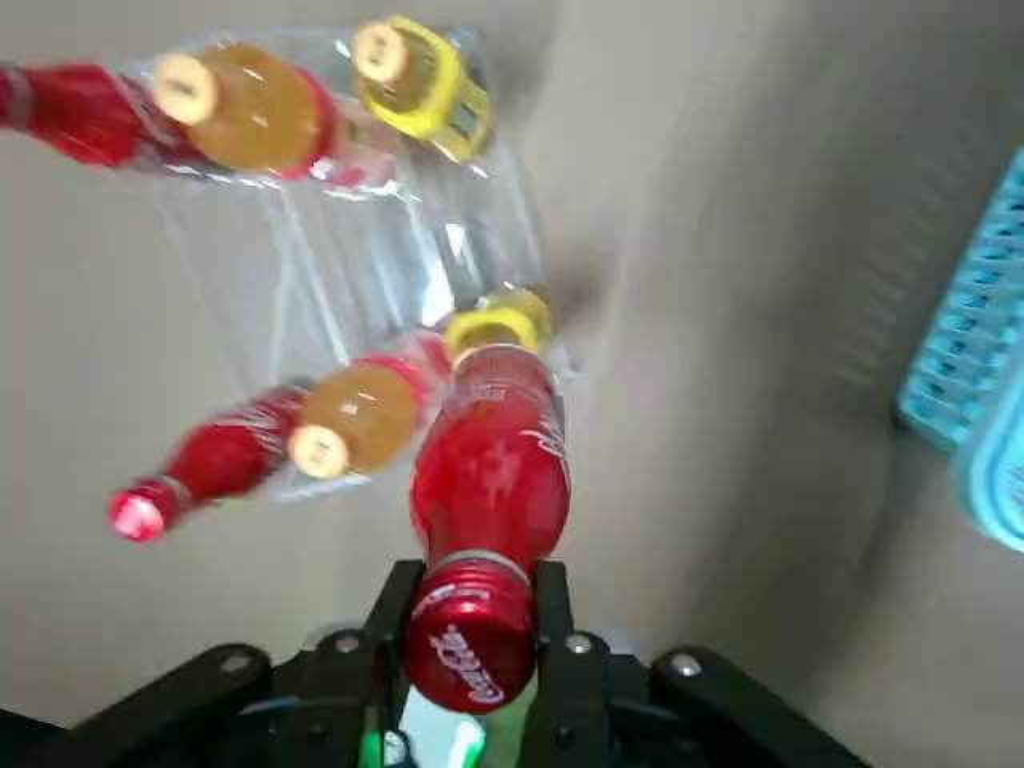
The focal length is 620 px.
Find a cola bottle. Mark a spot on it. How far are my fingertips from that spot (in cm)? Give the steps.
Where the fingertips would meet: pixel (481, 594), depth ≈ 15.6 cm
Cola bottle: pixel (488, 471), depth ≈ 17.4 cm
Forward = object depth − fingertip depth = 17.4 − 15.6 = 1.8 cm
Right of the fingertips ≈ 0.1 cm
Down from the fingertips ≈ -2.9 cm
Distance = √(forward² + right² + down²) = √(1.8² + 0.1² + (-2.9)²) = 3.4 cm
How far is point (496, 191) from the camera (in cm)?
55.9
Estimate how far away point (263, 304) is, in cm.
61.0
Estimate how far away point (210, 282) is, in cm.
60.9
